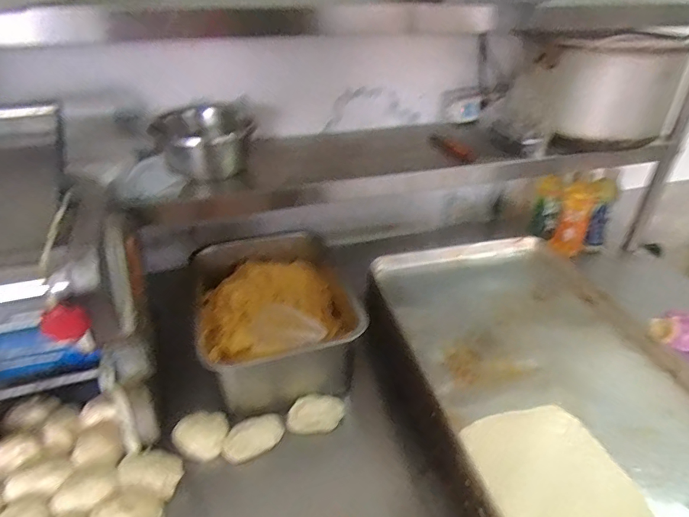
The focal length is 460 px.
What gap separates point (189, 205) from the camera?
32.87 inches

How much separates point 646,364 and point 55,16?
0.98 metres

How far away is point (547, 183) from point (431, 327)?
1.913 ft

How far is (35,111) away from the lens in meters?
0.67

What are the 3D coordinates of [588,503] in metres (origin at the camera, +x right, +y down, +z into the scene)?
(0.285, 0.285, 0.529)

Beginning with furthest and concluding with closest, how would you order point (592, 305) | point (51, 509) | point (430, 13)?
point (430, 13), point (592, 305), point (51, 509)

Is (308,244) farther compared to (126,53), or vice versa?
(308,244)

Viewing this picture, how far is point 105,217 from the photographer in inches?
24.37

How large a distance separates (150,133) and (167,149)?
10.5cm

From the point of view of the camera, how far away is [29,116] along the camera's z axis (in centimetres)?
68.1

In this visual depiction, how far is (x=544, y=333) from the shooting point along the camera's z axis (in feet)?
2.57

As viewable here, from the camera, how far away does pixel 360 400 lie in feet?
3.38

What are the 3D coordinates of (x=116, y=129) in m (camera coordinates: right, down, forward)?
(-0.481, -0.272, 1.007)

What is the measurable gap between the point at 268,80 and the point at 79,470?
76.7cm

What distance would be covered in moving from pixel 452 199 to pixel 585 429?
2.523 ft

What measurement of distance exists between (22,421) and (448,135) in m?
1.00

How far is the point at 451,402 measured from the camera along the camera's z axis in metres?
0.66

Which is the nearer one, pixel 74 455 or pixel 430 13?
pixel 74 455

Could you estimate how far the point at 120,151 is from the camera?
898mm

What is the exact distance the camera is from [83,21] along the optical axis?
638 millimetres

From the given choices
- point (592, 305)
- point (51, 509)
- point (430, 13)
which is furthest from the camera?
point (430, 13)

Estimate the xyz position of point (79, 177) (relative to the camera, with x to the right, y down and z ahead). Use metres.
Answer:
(-0.408, -0.124, 0.733)
